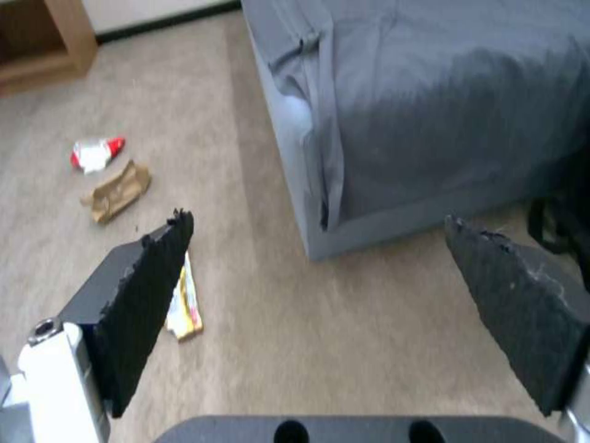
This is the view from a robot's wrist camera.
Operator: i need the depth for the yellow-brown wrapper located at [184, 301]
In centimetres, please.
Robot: 64.1 centimetres.
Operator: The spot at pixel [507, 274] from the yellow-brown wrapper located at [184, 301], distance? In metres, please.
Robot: 0.638 metres.
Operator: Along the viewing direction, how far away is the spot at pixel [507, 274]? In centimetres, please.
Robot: 9.2 centimetres.
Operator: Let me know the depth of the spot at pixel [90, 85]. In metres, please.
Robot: 1.361 metres.
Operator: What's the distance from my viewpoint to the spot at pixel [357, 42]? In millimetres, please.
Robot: 493 millimetres.
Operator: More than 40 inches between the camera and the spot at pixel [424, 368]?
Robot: No.
